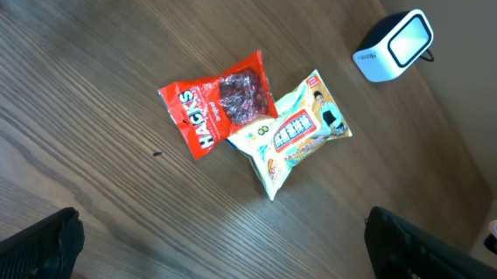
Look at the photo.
[request] pointing line of jaws within 4 centimetres of the red foil packet
Format: JSON
[reply] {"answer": false}
[request] how far ahead of the gripper tips is the red foil packet along its axis
Use centimetres. Round it. Format: JSON
[reply] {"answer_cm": 31}
[request] Give the lateral move that would center the gripper on the yellow wipes pack. Use centimetres. Round it. Format: JSON Positive means right.
[reply] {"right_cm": 9}
[request] How far must the end effector move forward until its tips are level with the yellow wipes pack? Use centimetres. Round it. Format: JSON
[reply] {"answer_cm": 34}
